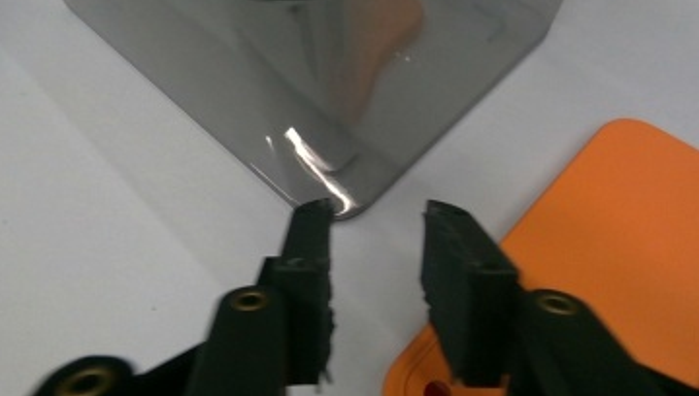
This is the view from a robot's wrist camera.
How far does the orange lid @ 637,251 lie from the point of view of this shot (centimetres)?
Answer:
14.8 cm
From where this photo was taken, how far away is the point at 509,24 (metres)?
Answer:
0.212 m
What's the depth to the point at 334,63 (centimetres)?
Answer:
20.3 cm
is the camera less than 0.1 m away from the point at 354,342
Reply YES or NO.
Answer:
NO
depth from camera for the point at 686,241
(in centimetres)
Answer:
14.9 cm
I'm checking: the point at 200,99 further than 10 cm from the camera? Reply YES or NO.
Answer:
YES
